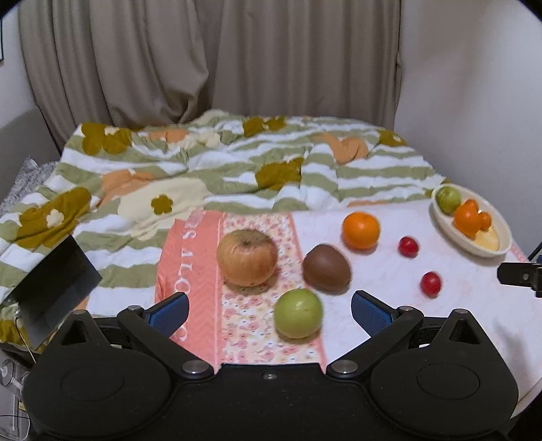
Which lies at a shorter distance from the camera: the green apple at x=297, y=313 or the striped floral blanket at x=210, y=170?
The green apple sits closer.

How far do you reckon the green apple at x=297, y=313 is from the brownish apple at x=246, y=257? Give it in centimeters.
About 8.1 centimeters apart.

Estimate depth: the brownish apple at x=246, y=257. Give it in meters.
0.272 meters from the camera.

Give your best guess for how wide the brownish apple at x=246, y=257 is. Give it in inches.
Probably around 2.7 inches.

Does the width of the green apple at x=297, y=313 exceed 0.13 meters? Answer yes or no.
no

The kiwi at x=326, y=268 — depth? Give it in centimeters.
29.1 centimeters, roughly.

